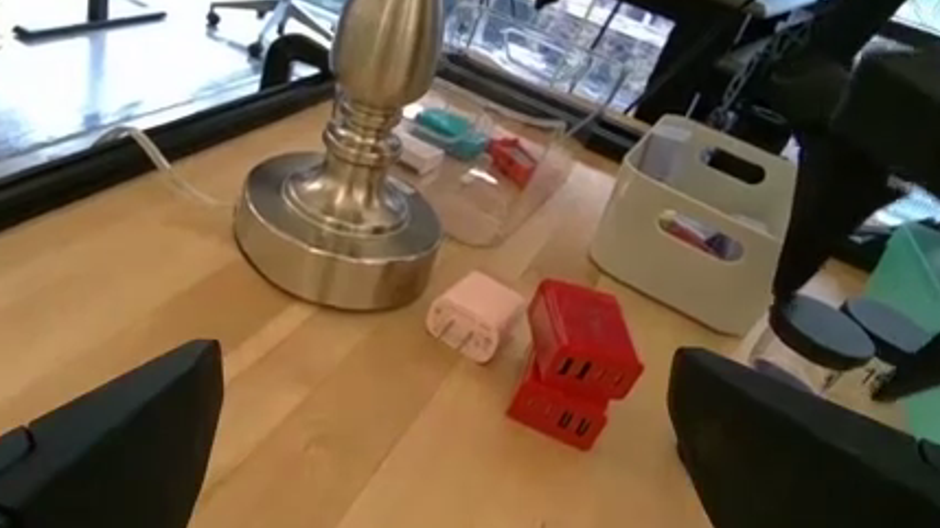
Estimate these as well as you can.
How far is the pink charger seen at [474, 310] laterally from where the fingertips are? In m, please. Right: 0.043 m
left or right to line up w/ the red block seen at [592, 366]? Right
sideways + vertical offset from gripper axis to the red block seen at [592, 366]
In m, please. Right: 0.094 m / down: 0.115 m
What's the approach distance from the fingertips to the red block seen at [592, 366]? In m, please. About 0.208 m
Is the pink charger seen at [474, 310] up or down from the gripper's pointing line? Down
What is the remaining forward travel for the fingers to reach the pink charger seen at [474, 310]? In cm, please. About 26.4 cm
